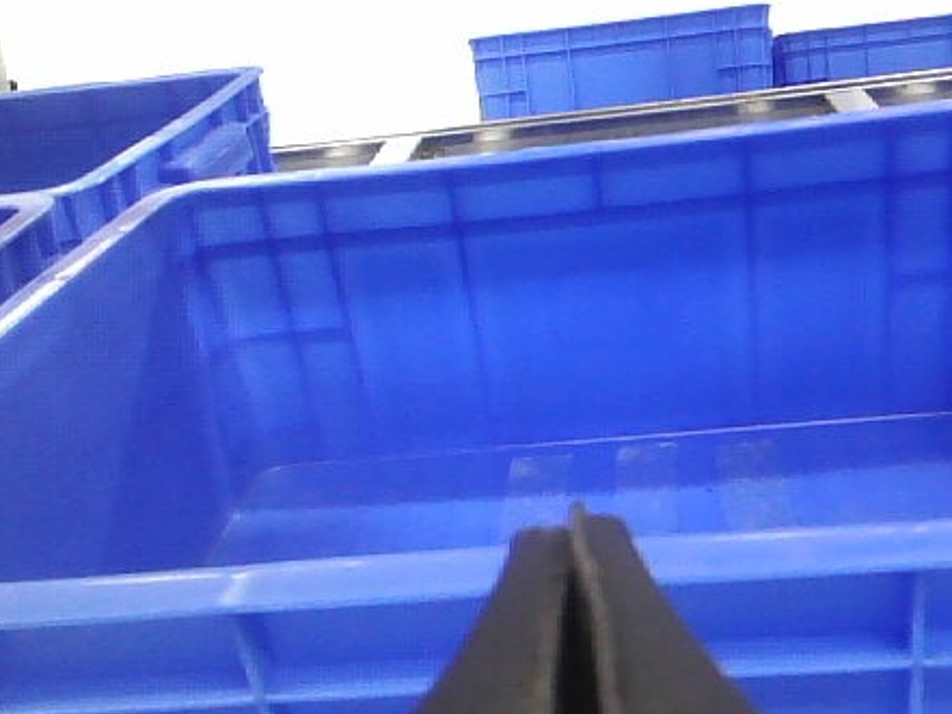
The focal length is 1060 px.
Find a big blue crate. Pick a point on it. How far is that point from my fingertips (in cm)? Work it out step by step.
Where the fingertips would meet: pixel (577, 603), depth: about 11.7 cm
Big blue crate: pixel (717, 50), depth: about 153.7 cm
Forward = object depth - fingertip depth = 153.7 - 11.7 = 142.0 cm
Right of the fingertips: about 23.9 cm
Down from the fingertips: about -40.9 cm
Straight-line distance = sqrt(forward^2 + right^2 + down^2) = sqrt(142.0^2 + 23.9^2 + (-40.9)^2) = 149.7 cm
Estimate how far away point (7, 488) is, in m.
0.364
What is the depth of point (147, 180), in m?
0.613
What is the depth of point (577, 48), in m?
1.542
